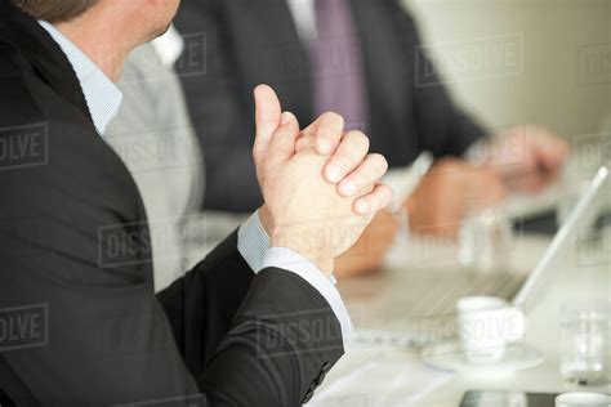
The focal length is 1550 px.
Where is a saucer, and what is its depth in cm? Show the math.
Position in the image: (464, 366)
Opposite edges: (422, 358), (544, 358)
Size in pixels = 544 - 422 = 122 px
Physical size ≈ 14.0 cm
Depth = focal length × physical size / size in pixels = 1550 × 14.0 / 122 = 177.9 cm
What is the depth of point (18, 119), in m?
1.37
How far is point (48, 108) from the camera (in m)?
1.38
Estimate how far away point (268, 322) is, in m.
1.46
